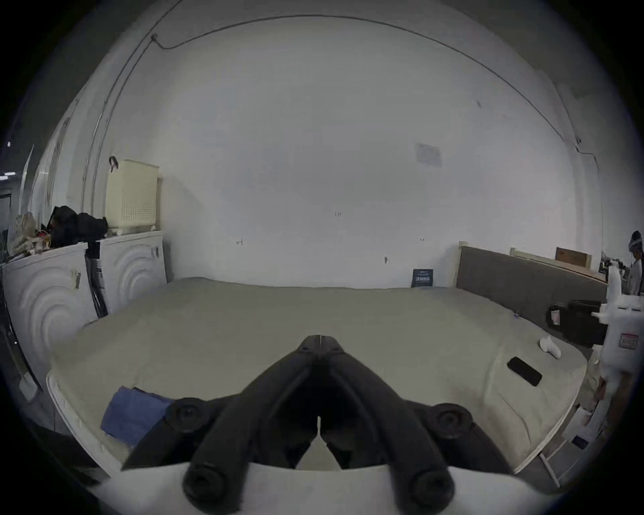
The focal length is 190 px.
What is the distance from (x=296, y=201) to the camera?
1.169 m

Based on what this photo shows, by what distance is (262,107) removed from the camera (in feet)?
3.395

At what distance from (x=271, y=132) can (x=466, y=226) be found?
1.609m

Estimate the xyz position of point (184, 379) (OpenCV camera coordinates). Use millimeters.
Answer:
(-357, 313, 340)

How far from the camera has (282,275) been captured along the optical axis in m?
1.244

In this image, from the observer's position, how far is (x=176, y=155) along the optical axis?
1060 millimetres

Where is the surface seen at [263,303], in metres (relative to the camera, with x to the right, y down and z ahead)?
(-0.289, 0.222, 0.881)

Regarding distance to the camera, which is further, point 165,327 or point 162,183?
point 162,183

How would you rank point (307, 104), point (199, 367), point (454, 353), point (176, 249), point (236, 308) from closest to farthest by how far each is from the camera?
point (199, 367), point (454, 353), point (236, 308), point (307, 104), point (176, 249)

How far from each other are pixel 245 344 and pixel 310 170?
1.044 metres

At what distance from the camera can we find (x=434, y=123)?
108.2 cm

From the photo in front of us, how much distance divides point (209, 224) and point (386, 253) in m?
1.250

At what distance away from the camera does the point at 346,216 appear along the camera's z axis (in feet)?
3.923

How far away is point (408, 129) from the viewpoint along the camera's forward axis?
43.12 inches

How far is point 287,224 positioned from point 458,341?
3.626 ft

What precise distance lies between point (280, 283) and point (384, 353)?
2.863 feet

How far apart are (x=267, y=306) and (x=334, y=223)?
66.0 cm

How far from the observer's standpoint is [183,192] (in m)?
1.119

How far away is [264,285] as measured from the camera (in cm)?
116.4

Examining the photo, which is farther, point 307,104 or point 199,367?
point 307,104

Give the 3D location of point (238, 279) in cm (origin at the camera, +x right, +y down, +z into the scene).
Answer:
(-58.0, 14.8, 123.9)

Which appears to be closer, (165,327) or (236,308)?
(165,327)

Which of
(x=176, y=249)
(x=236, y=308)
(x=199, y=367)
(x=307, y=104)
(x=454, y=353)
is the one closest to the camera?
(x=199, y=367)
